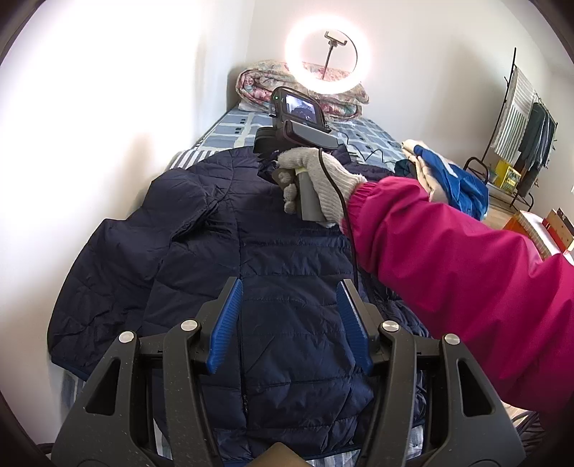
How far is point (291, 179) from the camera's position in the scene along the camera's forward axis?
0.297m

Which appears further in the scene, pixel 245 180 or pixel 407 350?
pixel 245 180

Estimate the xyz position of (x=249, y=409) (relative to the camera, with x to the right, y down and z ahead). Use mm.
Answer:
(-38, 181, 163)

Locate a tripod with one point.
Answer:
[327,54]

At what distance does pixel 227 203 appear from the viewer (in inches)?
16.65

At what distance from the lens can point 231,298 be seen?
103 millimetres

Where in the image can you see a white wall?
(90, 126)

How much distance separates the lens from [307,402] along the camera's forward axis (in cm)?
17.2

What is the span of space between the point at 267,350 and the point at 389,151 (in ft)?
3.371

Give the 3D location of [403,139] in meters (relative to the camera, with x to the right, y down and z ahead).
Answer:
(0.994, -0.756, 1.625)

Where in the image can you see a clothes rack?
[527,119]

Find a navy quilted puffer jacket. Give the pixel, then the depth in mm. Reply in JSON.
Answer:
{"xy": [273, 273], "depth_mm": 317}

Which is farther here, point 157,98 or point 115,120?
point 157,98

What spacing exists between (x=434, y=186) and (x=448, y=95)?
167.1 centimetres

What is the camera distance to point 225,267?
29.4 centimetres

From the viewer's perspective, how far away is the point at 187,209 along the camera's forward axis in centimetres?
33.9

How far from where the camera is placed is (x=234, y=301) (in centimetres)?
10.6

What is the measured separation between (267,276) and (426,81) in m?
1.964

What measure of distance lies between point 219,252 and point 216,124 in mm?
775

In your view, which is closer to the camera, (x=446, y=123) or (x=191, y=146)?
(x=191, y=146)

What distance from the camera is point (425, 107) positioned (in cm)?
141.6
